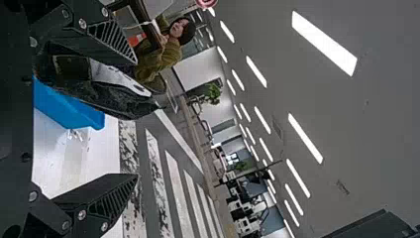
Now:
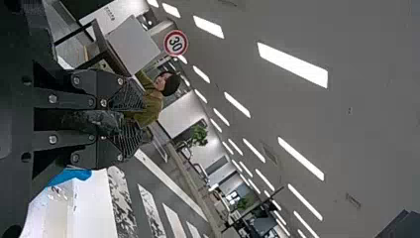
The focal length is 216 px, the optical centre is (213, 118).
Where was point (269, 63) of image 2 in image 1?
[300, 37]
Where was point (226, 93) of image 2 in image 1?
[248, 58]
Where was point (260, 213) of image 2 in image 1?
[253, 179]
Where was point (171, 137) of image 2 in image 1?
[185, 90]
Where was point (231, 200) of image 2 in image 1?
[229, 161]
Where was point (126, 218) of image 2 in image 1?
[131, 157]
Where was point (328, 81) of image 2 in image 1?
[355, 69]
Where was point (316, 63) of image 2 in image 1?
[348, 48]
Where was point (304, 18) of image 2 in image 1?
out of view
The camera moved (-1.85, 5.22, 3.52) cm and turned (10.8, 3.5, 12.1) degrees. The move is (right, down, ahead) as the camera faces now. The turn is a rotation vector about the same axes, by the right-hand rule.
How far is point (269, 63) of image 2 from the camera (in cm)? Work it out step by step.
Match in image 1: (300, 37)
Lens distortion: small
With the camera's turn undone = (300, 37) rotated by (-10.8, -3.5, -12.1) degrees = (267, 68)
Disparity in y = 68 - 63 = 5 px, too small to triangulate
Depth ≈ 347.4 cm
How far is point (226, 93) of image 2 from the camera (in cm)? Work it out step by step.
Match in image 1: (248, 58)
Lens distortion: small
With the camera's turn undone = (248, 58) rotated by (-10.8, -3.5, -12.1) degrees = (225, 96)
Disparity in y = 96 - 93 = 3 px, too small to triangulate
Depth ≈ 603.1 cm
